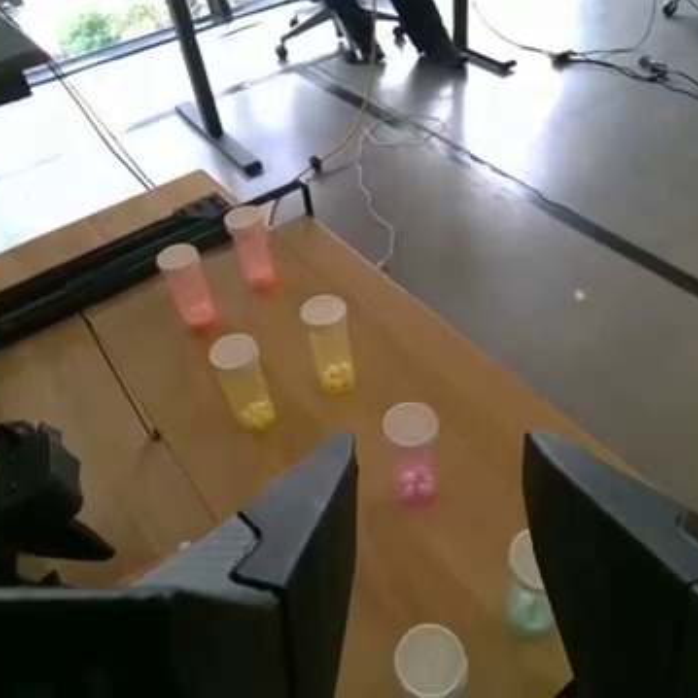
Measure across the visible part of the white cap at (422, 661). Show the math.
Physical size ≈ 2.5 cm
Edges: (395, 661), (465, 661)
Size in pixels = 465 - 395 = 70 px
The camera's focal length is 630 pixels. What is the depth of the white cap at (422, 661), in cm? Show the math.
Depth = focal length · physical size / size in pixels = 630 · 2.5 / 70 = 22.5 cm
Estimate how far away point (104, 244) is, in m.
0.779
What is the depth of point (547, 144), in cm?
249.5
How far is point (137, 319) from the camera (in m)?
0.462
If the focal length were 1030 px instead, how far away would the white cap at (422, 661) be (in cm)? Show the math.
Depth = focal length · physical size / size in pixels = 1030 · 2.5 / 70 = 36.8 cm
